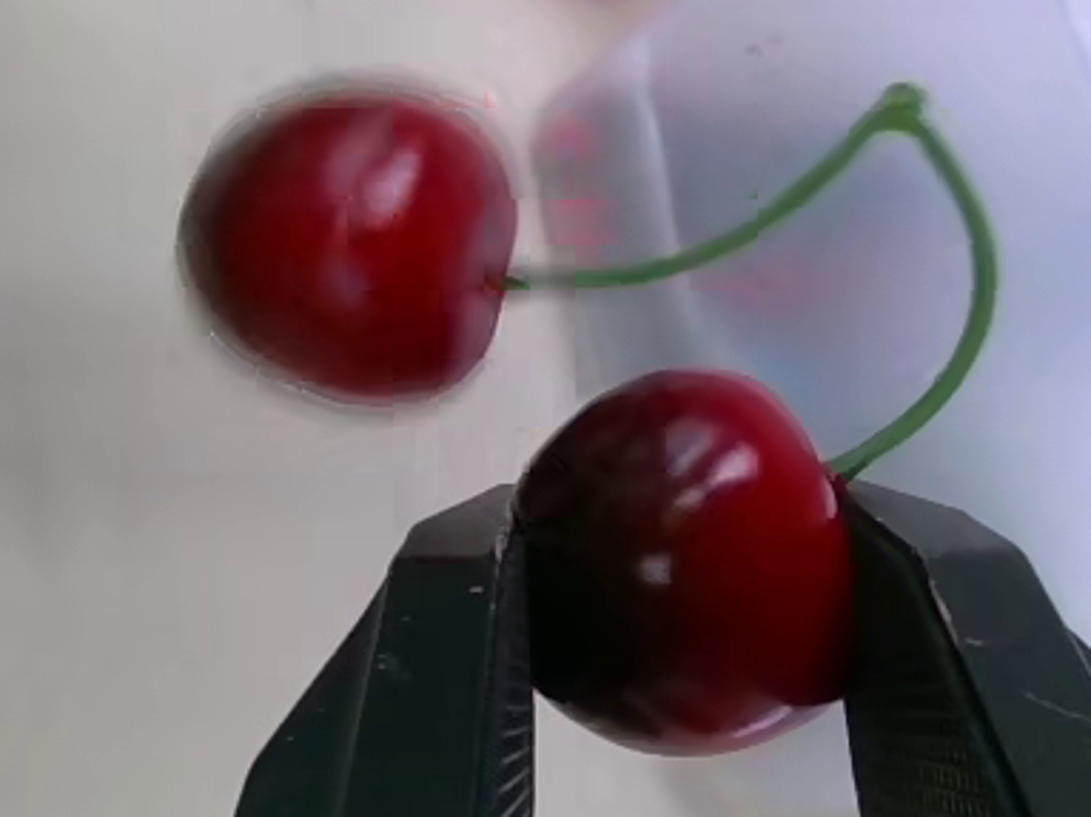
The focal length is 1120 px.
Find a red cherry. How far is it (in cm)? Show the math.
Location: (679, 510)
Opposite edges: (663, 374), (707, 750)
Size in the image = sqrt((707 - 663)^2 + (750 - 374)^2) = 379 px
True size: about 3.0 cm
Depth = focal length * true size / size in the image = 1120 * 3.0 / 379 = 8.9 cm
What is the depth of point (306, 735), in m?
0.065
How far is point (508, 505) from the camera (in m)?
0.093
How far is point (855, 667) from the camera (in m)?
0.088
